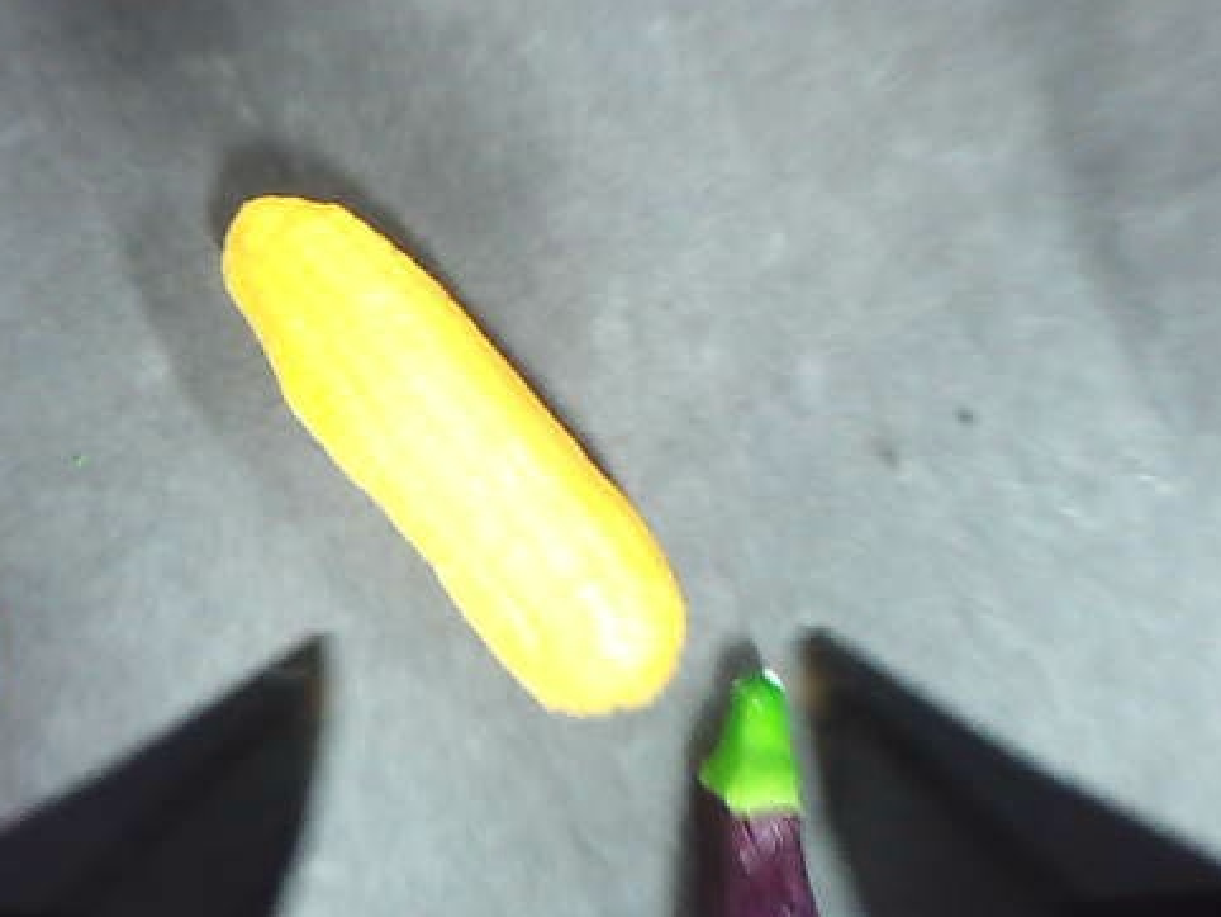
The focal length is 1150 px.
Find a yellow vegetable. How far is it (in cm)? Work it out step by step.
Pixel: (543, 556)
Endpoints: (251, 203), (657, 693)
Span in the image = sqrt((657 - 251)^2 + (693 - 203)^2) = 636 px
Real span ≈ 13.5 cm
Depth = focal length * real span / span in the image = 1150 * 13.5 / 636 = 24.4 cm
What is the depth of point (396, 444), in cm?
23.9
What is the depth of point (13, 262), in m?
0.254
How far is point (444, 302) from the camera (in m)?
0.247
